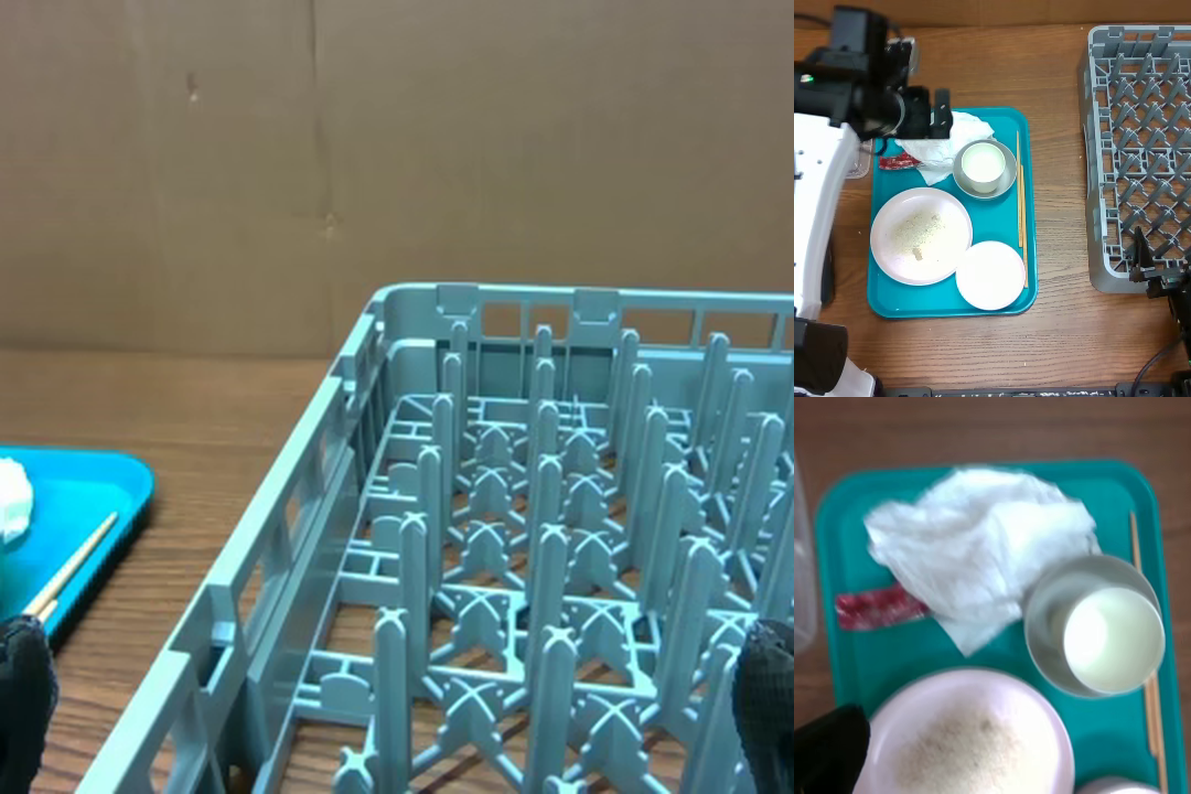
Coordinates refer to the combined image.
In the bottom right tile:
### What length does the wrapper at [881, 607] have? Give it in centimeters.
6.6

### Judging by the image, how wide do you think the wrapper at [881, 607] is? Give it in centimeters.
2.9

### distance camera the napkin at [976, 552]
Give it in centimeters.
31.3

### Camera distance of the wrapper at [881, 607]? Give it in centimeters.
29.6

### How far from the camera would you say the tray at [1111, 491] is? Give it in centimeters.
34.6

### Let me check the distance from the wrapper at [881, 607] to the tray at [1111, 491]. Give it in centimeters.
23.4

